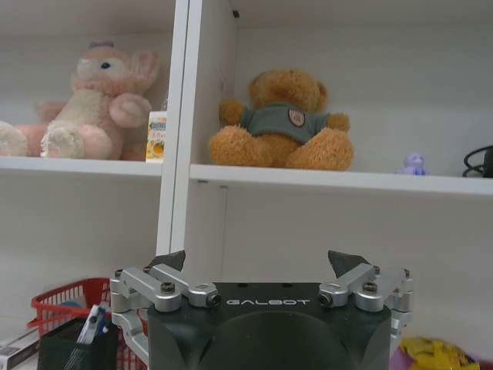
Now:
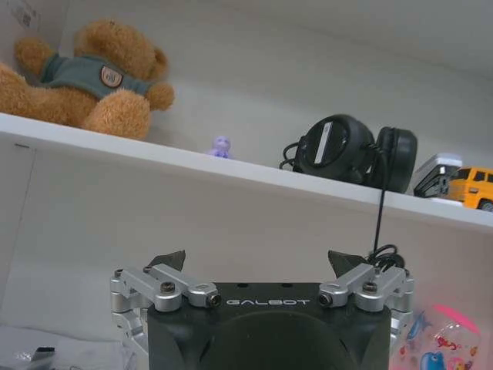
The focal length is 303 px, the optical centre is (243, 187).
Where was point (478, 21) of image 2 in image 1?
out of view
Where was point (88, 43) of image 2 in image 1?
[271, 93]
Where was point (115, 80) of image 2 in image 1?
[300, 120]
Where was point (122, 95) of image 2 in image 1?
[329, 134]
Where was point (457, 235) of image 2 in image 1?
out of view
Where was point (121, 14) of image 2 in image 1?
[278, 59]
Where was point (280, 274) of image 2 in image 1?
[474, 282]
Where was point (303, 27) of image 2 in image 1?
[459, 23]
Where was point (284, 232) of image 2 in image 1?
[472, 238]
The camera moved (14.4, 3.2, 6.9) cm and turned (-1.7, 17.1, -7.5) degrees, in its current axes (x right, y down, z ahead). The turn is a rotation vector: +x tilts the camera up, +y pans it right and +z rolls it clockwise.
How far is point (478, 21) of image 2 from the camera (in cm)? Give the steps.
Same point in image 1: out of view, so can't triangulate
Depth ~ 49.7 cm
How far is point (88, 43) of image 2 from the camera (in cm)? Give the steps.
Same point in image 1: (271, 93)
Lens distortion: small
Corrected for the turn = (271, 93) rotated by (1.7, -17.1, 7.5) degrees = (193, 80)
Disparity in x = 193 - 88 = 105 px
Pixels from centre = 193 - 243 = -50 px
Depth = (focal length * move right - pixels from centre * move ahead) / disparity = (303 * 14.4 - (-50) * 6.9) / 105 = (4363.2 - (-345)) / 105 = 4708.2 / 105 = 44.8 cm
